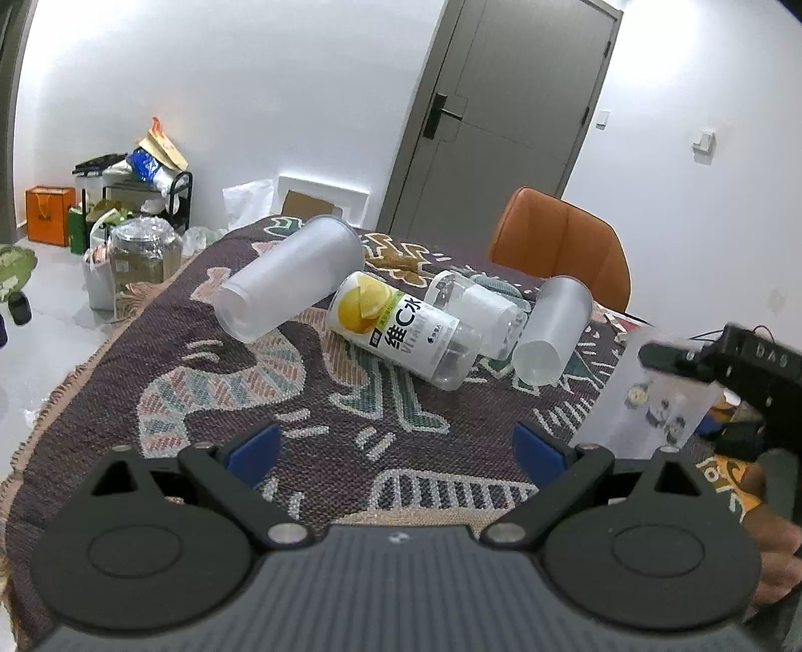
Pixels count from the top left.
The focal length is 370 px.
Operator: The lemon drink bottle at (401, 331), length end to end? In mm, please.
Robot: 129 millimeters
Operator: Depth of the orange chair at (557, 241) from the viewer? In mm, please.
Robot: 905 millimeters
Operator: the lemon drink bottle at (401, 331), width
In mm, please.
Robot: 57 millimeters
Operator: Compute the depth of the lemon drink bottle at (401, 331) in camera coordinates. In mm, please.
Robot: 299 millimeters
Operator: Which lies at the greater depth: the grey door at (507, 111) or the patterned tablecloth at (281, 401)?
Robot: the grey door
